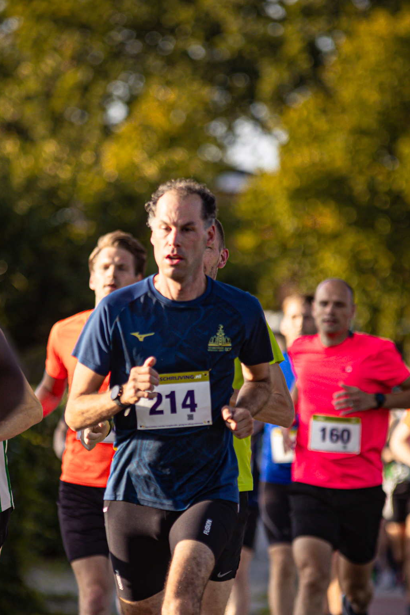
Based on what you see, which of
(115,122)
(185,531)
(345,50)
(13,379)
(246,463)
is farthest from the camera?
(115,122)

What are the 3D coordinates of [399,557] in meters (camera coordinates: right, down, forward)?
(2.04, 2.62, 30.72)

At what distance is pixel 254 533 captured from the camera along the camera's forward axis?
811 inches

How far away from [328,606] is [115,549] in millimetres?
11166

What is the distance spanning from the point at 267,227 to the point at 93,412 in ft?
178

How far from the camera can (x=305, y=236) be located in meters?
64.1

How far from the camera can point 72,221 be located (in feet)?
173

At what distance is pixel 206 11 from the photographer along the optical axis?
2665 inches

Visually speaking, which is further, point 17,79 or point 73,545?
point 17,79

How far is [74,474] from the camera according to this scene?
571 inches

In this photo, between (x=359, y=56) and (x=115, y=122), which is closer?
(x=359, y=56)

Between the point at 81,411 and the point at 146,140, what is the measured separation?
5236 centimetres

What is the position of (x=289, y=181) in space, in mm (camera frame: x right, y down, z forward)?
(1812, -2683, 62892)

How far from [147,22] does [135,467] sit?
194ft

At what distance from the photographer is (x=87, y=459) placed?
47.6 ft

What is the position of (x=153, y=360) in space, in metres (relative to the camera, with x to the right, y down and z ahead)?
(-0.18, 0.19, 10.34)

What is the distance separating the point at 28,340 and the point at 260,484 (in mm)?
32936

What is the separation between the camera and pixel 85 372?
36.3 ft

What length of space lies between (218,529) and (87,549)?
3752 mm

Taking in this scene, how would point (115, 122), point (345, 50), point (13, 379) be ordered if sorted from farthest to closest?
point (115, 122) > point (345, 50) > point (13, 379)

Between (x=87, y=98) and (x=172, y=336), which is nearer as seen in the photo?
(x=172, y=336)

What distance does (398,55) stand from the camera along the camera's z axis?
196 ft

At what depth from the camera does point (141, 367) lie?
1044cm
